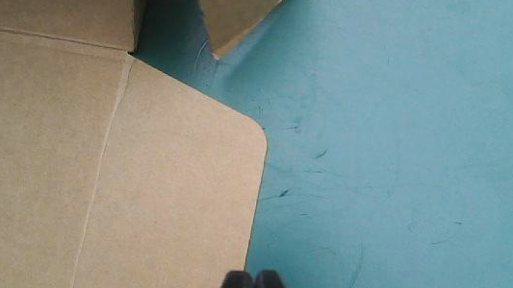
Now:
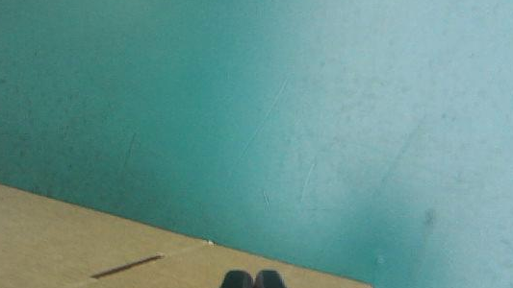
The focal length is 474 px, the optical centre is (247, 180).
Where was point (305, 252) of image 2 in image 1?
out of view
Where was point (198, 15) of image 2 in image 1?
out of view
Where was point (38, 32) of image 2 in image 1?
out of view
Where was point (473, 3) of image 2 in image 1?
out of view
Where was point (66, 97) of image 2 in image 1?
out of view
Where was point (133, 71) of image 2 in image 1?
out of view
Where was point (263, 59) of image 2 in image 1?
out of view
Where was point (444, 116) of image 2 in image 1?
out of view
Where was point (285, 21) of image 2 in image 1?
out of view
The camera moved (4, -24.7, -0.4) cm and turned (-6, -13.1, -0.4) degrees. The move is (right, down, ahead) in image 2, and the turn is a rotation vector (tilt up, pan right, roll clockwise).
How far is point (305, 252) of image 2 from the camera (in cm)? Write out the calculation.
Same point in image 1: out of view, so can't triangulate
Depth ~ 28.3 cm
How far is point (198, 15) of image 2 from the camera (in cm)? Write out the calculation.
Same point in image 1: out of view, so can't triangulate
Depth ~ 31.1 cm
